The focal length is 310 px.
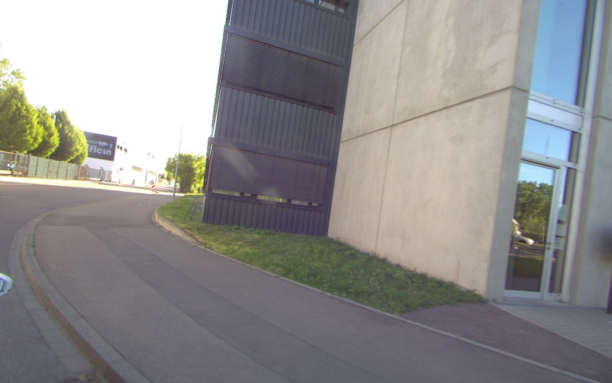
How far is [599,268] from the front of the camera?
19.8 ft

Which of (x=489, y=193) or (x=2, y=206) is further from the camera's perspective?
(x=2, y=206)

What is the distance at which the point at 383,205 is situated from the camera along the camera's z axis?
8.40 meters

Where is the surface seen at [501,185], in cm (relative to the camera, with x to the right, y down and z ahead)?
(323, -24, 523)

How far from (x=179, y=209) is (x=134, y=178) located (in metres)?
57.3

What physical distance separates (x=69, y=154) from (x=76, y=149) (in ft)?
4.77

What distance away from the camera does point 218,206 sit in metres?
10.5

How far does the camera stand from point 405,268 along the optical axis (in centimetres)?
722

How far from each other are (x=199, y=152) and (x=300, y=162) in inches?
2405

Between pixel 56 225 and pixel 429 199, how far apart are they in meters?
9.29

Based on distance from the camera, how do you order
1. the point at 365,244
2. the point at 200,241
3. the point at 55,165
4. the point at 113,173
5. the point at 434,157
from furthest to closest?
the point at 113,173, the point at 55,165, the point at 365,244, the point at 200,241, the point at 434,157

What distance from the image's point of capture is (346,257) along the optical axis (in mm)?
7612

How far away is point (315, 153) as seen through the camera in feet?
37.7

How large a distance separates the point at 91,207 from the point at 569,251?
16.4 metres

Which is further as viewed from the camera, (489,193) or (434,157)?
(434,157)

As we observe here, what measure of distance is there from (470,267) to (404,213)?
2.23 metres

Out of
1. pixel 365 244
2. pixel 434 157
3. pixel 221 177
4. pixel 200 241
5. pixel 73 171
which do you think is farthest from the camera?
pixel 73 171

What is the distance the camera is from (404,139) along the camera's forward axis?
25.9ft

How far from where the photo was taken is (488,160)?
5.47 m

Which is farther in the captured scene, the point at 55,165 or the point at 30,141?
the point at 55,165

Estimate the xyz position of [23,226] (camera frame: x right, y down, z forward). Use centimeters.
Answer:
(-735, 65, 814)

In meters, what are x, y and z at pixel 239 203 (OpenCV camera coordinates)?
(-2.30, 0.11, 10.68)

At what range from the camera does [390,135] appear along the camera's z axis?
28.0 feet
